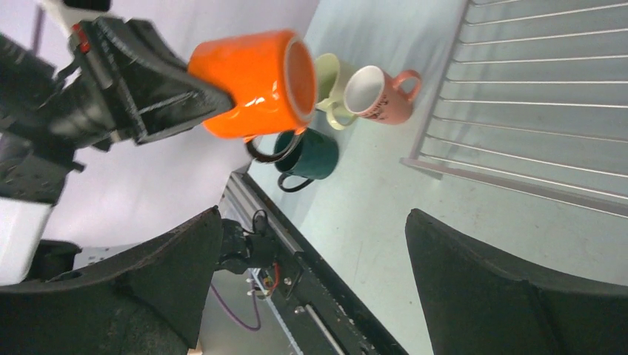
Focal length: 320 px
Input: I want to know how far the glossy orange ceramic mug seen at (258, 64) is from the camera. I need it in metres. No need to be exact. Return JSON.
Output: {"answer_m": 0.24}
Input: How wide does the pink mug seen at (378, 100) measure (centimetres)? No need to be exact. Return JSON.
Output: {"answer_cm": 7}
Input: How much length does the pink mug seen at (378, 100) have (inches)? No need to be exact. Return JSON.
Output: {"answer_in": 4}
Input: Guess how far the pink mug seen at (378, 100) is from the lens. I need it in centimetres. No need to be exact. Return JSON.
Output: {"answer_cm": 41}
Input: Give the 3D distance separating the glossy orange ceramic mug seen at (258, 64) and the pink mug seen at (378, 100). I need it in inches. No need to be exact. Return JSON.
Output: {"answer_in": 8}
